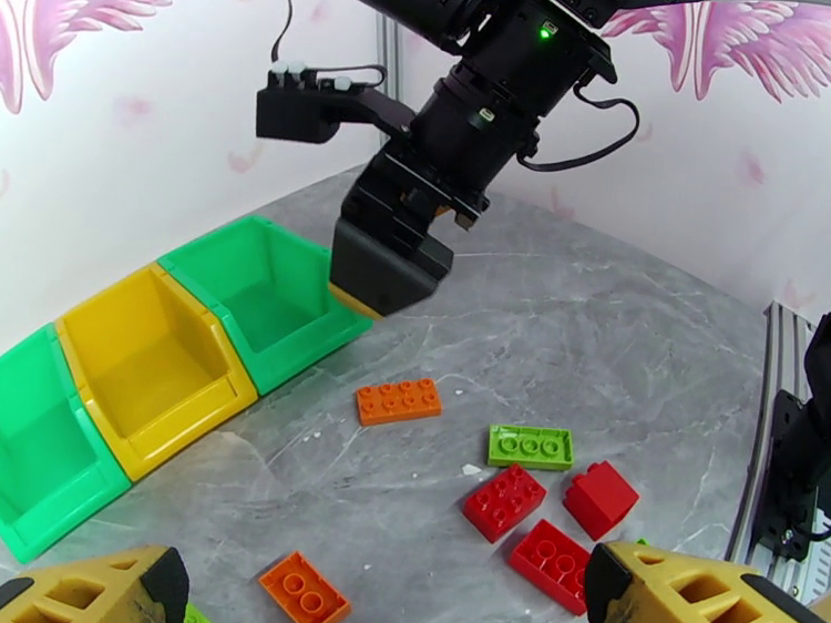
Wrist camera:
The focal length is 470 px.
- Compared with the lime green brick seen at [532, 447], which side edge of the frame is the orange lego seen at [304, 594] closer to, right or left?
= left
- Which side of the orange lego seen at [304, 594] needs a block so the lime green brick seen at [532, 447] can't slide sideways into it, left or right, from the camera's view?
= right
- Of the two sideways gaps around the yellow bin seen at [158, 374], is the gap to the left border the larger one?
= no
